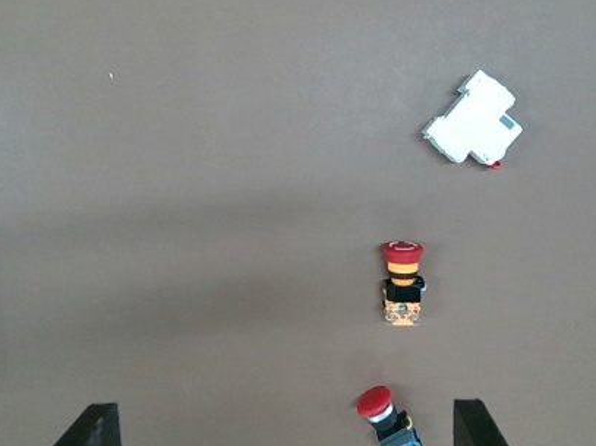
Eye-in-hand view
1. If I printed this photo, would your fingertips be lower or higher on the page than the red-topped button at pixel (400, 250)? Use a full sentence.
In the photo, the fingertips appear lower than the red-topped button at pixel (400, 250).
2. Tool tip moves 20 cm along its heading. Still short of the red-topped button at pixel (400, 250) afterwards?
Yep
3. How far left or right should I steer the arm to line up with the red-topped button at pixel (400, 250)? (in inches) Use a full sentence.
Taken left-right from the claw, the red-topped button at pixel (400, 250) is located 3.4 in to the right.
